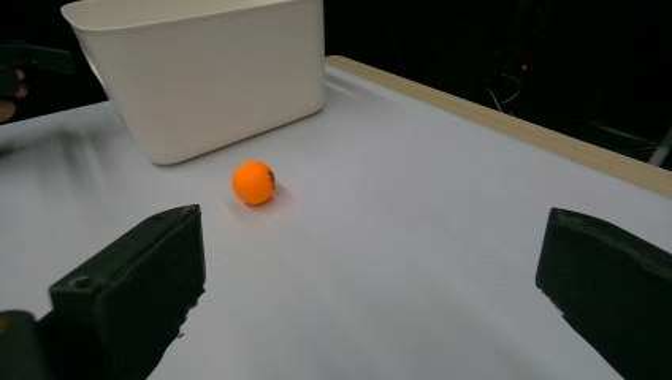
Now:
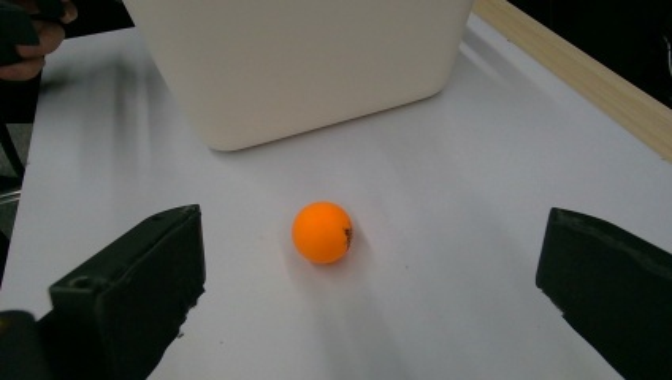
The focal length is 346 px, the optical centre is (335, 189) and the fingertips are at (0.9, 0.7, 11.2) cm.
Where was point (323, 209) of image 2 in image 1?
[250, 162]
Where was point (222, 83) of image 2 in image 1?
[164, 101]
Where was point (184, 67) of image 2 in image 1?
[136, 89]
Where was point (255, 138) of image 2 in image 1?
[193, 149]
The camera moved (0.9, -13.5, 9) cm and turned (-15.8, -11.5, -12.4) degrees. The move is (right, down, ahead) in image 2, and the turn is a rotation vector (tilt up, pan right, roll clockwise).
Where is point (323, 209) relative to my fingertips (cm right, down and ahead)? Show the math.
Same point in image 1: (250, 162)
Lens distortion: small
Corrected for the turn = (250, 162) rotated by (15.8, 11.5, 12.4) degrees = (336, 53)
Disparity in y = 53 − 209 = -156 px
Pixels from centre = 53 − 189 = -136 px
Depth = (focal length × move down − pixels from centre × move ahead) ÷ disparity = (346 × (-13.5) − (-136) × 9) ÷ (-156) = (-4671 − (-1224)) ÷ (-156) = -3447 ÷ (-156) = 22.1 cm
Right of the camera = (x − centre x) × depth ÷ focal length = (323 − 335) × 22.1 ÷ 346 = -0.8 cm
Down from the camera = (y − centre y) × depth ÷ focal length = (209 − 189) × 22.1 ÷ 346 = 1.3 cm
From the fingertips = (right, down, depth) − fingertips = (-0.8, 1.3, 22.1) − (0.9, 0.7, 11.2) = (-1.7, 0.6, 10.9) cm
Would closing now pinch that exact spot? no
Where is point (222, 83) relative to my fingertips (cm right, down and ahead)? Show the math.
Same point in image 1: (164, 101)
Lens distortion: small
Corrected for the turn = (164, 101) rotated by (15.8, 11.5, 12.4) degrees = (262, -31)
Disparity in y = -31 − 83 = -114 px
Pixels from centre = -31 − 189 = -220 px
Depth = (focal length × move down − pixels from centre × move ahead) ÷ disparity = (346 × (-13.5) − (-220) × 9) ÷ (-114) = (-4671 − (-1980)) ÷ (-114) = -2691 ÷ (-114) = 23.6 cm
Right of the camera = (x − centre x) × depth ÷ focal length = (222 − 335) × 23.6 ÷ 346 = -7.7 cm
Down from the camera = (y − centre y) × depth ÷ focal length = (83 − 189) × 23.6 ÷ 346 = -7.2 cm
From the fingertips = (right, down, depth) − fingertips = (-7.7, -7.2, 23.6) − (0.9, 0.7, 11.2) = (-8.6, -7.9, 12.4) cm
Would closing now pinch that exact spot? no
